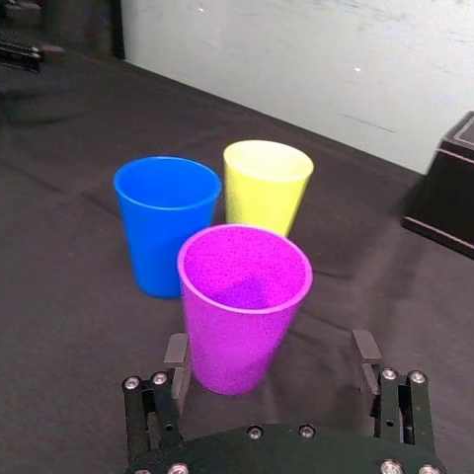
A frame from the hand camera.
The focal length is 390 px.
Operator: How wide should I open the fingers to get around the purple cup near (245,276)? Use a full sentence.
Robot: The physical width of the purple cup near (245,276) comes out to 5.7cm.
Operator: Check the length of the purple cup near (245,276). Use a full sentence.
Robot: Based on the photo, the length of the purple cup near (245,276) is estimated at 8.7cm.
